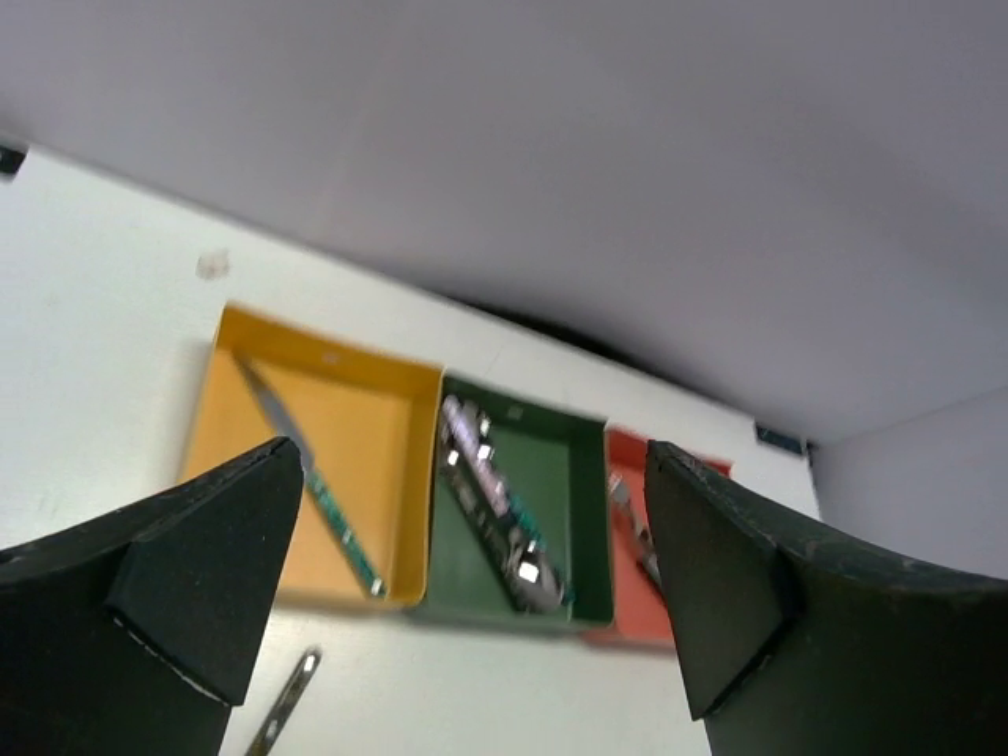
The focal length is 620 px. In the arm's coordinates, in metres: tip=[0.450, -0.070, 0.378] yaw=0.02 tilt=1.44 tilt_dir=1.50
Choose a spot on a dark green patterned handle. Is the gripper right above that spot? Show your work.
Dark green patterned handle: pixel (355, 555)
Spot straight below the gripper: (196, 636)
Error right in the picture: about 0.102 m
Error up in the picture: about 0.068 m
Picture right, in the arm's axes = (cos(yaw), sin(yaw)) = (cos(0.02), sin(0.02)) = (1.000, 0.020)
Picture up, in the arm's axes = (-sin(yaw), cos(yaw)) = (-0.020, 1.000)
Move = error right * picture right + error up * picture up = 0.102 * (1.000, 0.020) + 0.068 * (-0.020, 1.000) = (0.101, 0.070) m
Goal = tip + move = (0.450, -0.070) + (0.101, 0.070) = (0.551, 0.000) m
Distance to move = sqrt(0.101^2 + 0.070^2) = 0.123 m
Lined up (within 0.02 m)? 0.123 >= 0.02, so no
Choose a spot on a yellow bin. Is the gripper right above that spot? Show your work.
Yellow bin: pixel (363, 405)
Spot straight below the gripper: (196, 636)
Error right in the picture: about 0.094 m
Error up in the picture: about 0.202 m
Picture right, in the arm's axes = (cos(yaw), sin(yaw)) = (cos(0.02), sin(0.02)) = (1.000, 0.020)
Picture up, in the arm's axes = (-sin(yaw), cos(yaw)) = (-0.020, 1.000)
Move = error right * picture right + error up * picture up = 0.094 * (1.000, 0.020) + 0.202 * (-0.020, 1.000) = (0.090, 0.204) m
Goal = tip + move = (0.450, -0.070) + (0.090, 0.204) = (0.540, 0.134) m
Distance to move = sqrt(0.090^2 + 0.204^2) = 0.223 m
Lined up (within 0.02 m)? 0.223 >= 0.02, so no
